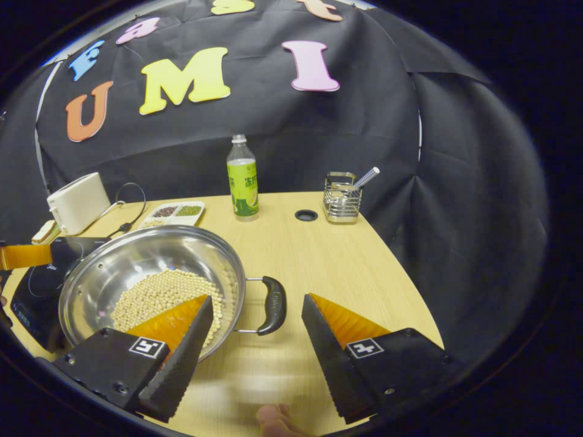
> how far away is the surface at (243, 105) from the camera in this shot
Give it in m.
roughly 0.551m
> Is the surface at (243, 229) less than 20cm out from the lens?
no
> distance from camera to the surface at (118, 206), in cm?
roughly 50.1cm
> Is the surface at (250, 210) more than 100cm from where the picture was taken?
no
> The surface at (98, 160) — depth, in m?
roughly 0.474m
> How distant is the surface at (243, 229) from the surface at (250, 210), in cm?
roughly 5.3cm
